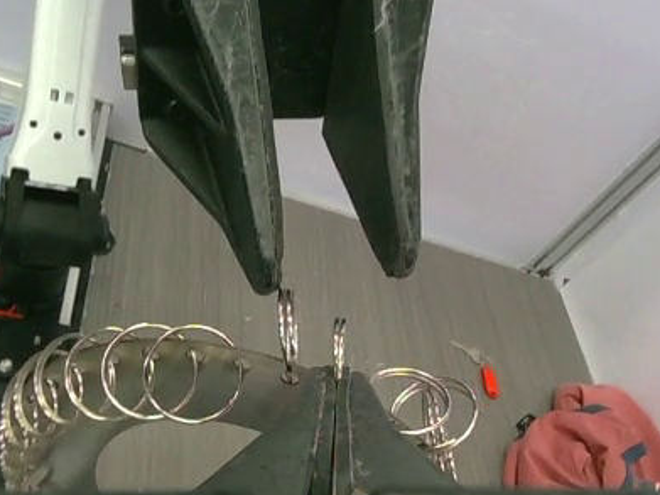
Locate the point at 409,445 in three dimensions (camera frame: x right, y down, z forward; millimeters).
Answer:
(12, 29, 95)

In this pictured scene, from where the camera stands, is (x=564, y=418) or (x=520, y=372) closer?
(x=564, y=418)

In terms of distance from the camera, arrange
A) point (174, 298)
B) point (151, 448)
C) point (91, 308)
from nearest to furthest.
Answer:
1. point (151, 448)
2. point (91, 308)
3. point (174, 298)

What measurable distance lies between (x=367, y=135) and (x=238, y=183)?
39mm

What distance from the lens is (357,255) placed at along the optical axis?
2.890 ft

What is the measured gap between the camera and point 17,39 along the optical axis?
763 mm

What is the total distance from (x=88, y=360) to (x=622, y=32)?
0.842 metres

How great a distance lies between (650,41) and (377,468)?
0.896 m

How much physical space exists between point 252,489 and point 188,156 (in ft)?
0.407

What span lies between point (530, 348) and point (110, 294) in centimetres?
57.8

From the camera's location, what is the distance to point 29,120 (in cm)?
50.2

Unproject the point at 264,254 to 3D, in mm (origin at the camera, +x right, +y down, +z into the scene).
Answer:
(-15, 2, 149)

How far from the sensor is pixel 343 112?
0.635 feet

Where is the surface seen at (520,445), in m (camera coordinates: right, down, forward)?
(0.221, 0.229, 0.747)

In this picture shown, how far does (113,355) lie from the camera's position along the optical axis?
6.00 inches

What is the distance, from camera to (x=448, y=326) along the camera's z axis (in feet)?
2.866

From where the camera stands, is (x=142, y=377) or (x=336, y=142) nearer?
(x=142, y=377)

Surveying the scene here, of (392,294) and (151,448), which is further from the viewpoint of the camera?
(392,294)

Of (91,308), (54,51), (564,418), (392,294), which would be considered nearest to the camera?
(54,51)

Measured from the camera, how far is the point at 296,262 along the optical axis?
82.0cm

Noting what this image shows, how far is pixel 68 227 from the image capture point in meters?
0.522

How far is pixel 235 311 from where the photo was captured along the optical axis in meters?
0.721

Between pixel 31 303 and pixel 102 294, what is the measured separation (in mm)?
83
